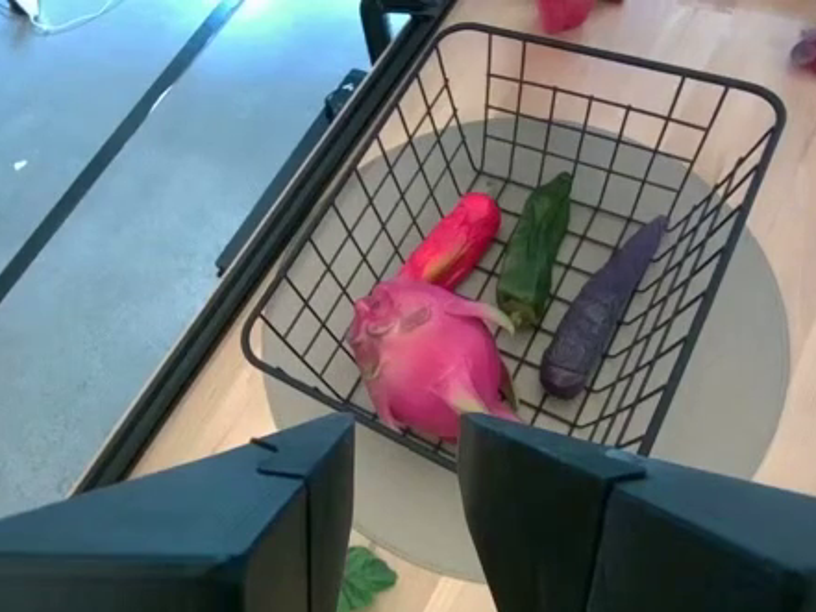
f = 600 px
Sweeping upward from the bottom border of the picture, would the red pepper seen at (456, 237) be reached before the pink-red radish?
No
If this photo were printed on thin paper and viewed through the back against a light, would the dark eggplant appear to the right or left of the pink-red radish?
Left
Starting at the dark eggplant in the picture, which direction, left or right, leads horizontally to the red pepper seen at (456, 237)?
Left
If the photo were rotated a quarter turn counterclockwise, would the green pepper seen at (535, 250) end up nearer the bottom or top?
Top
